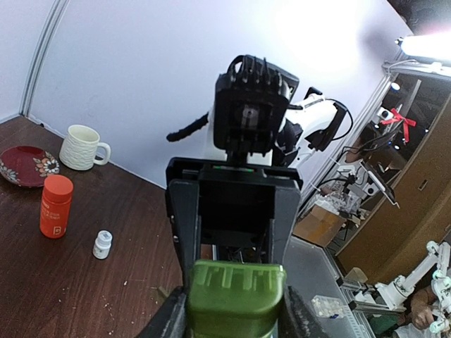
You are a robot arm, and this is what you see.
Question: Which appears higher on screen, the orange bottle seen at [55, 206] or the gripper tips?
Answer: The orange bottle seen at [55, 206]

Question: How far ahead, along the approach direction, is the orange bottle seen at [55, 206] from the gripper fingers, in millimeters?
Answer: 192 millimeters

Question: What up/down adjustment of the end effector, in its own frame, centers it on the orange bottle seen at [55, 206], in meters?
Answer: Down: 0.08 meters

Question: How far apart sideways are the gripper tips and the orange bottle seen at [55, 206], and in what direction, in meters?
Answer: Left: 0.28 meters

